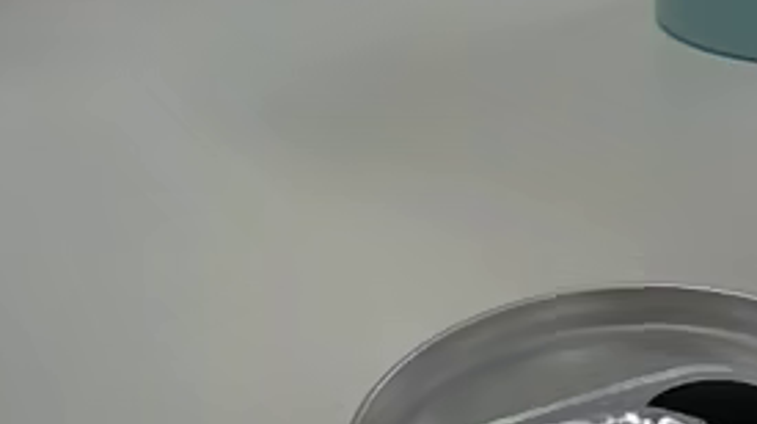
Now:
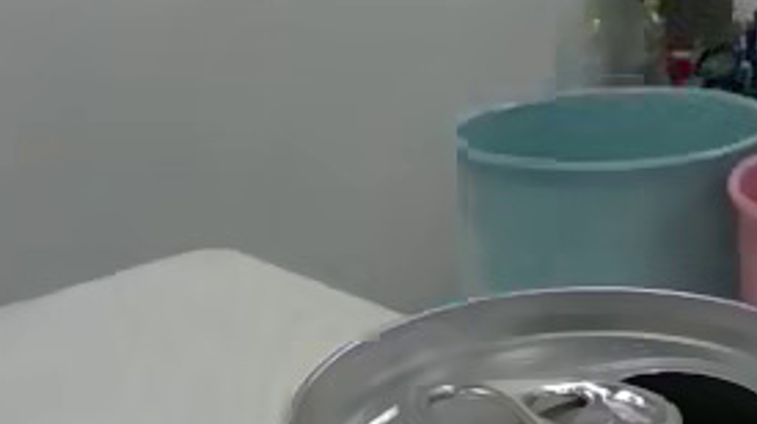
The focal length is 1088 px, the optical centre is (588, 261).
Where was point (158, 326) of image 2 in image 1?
out of view
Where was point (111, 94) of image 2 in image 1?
out of view
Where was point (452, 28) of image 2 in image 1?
out of view
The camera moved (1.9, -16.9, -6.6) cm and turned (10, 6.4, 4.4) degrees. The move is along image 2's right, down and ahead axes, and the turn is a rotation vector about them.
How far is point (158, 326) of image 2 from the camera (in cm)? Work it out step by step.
Match in image 1: out of view, so can't triangulate
Estimated depth ≈ 89.1 cm
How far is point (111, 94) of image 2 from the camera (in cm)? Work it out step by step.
Match in image 1: out of view, so can't triangulate
Estimated depth ≈ 148.1 cm
